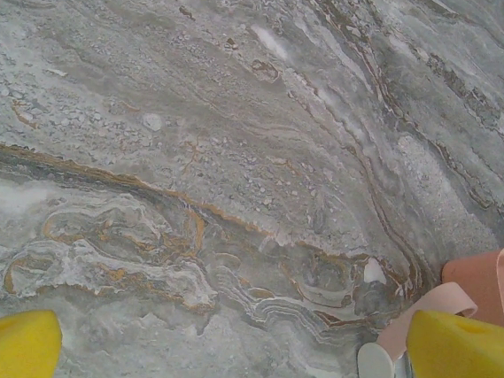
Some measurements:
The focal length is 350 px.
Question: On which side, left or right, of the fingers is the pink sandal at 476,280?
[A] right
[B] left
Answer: [A] right

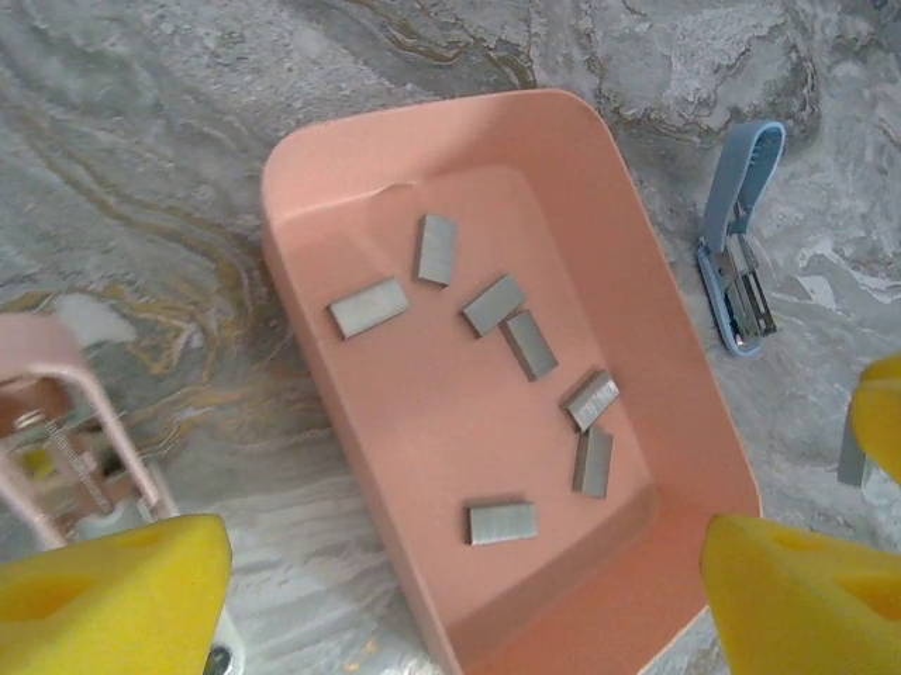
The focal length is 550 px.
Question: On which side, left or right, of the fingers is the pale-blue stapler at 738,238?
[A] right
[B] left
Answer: [A] right

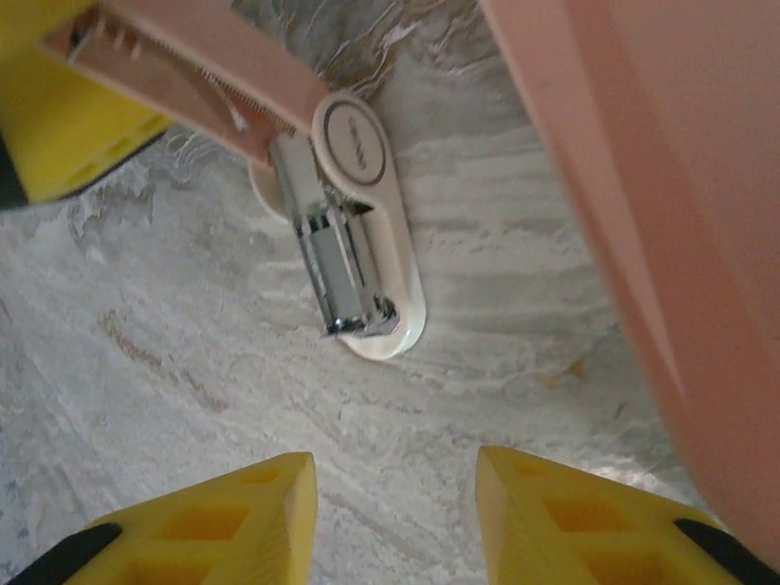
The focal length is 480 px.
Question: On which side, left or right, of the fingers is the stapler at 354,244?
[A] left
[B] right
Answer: [A] left

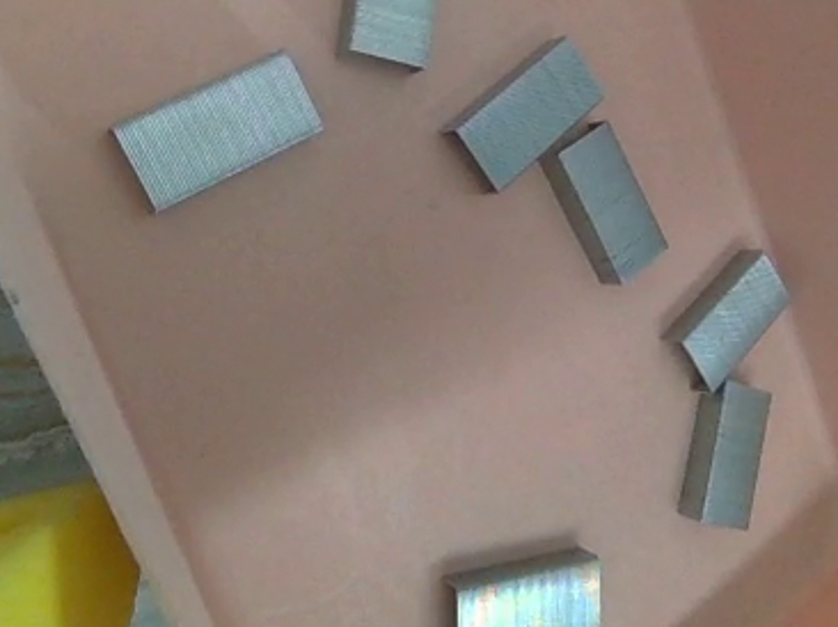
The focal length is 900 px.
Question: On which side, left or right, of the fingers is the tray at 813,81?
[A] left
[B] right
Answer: [B] right

